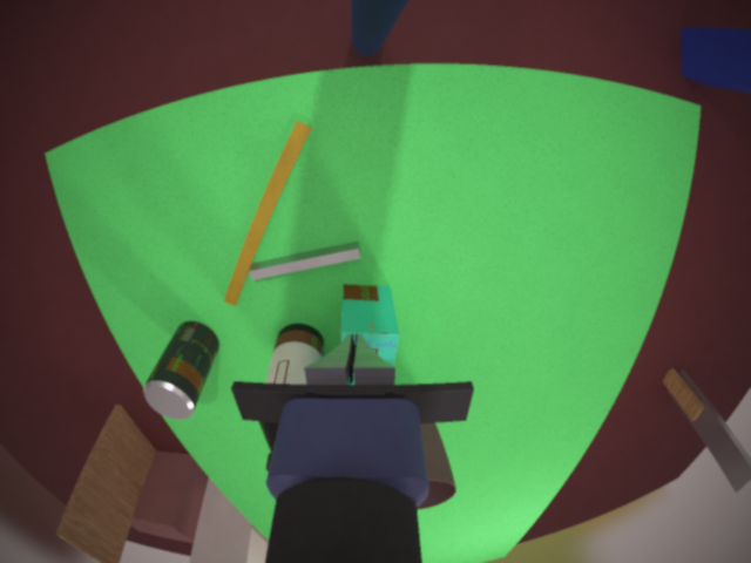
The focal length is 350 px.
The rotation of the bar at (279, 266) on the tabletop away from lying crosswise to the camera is 10 deg.
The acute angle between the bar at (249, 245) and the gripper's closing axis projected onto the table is 61 deg.
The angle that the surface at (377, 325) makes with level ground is 90 deg.
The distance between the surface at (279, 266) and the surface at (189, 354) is 15.7 cm.
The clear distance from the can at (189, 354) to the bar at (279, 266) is 11.3 cm.
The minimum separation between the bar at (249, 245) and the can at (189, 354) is 5.2 cm.
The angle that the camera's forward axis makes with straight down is 30 deg.
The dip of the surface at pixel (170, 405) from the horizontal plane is 0 deg.
